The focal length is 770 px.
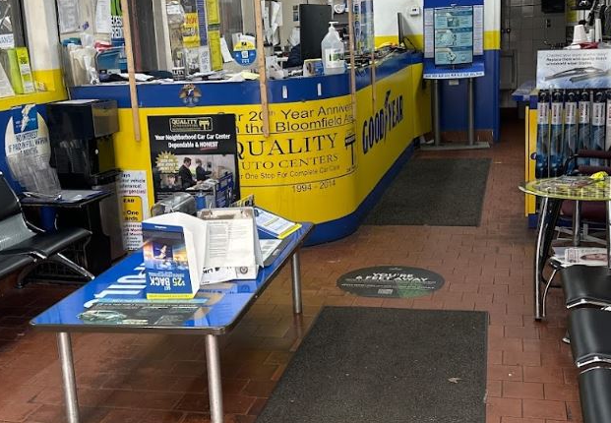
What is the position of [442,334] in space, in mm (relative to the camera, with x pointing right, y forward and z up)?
(712, 4068, -639)

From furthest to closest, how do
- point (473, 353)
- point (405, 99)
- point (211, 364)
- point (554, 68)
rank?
point (405, 99), point (554, 68), point (473, 353), point (211, 364)

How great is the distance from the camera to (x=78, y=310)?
127 inches

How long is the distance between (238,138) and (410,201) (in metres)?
2.15

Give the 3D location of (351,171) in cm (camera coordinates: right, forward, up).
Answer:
(35, 584, 31)

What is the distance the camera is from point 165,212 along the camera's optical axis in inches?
138

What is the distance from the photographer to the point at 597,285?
3396 millimetres

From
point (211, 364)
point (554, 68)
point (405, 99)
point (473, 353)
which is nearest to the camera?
point (211, 364)

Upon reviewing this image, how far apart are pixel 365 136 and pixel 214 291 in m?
3.26

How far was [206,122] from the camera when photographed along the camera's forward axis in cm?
542

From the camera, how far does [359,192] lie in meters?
6.13

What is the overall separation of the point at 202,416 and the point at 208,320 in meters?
0.61

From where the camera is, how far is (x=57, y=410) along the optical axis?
3.52 meters

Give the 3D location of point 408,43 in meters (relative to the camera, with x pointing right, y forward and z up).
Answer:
(1.30, 9.60, 2.11)

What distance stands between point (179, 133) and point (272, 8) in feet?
16.9

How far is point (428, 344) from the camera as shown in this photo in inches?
156

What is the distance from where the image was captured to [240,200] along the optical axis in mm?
5470

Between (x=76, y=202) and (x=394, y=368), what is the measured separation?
237cm

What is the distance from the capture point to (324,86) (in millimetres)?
5449

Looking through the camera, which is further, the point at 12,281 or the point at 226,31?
the point at 226,31

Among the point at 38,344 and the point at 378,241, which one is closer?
the point at 38,344

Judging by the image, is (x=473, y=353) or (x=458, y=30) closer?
(x=473, y=353)

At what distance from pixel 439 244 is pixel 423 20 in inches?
183
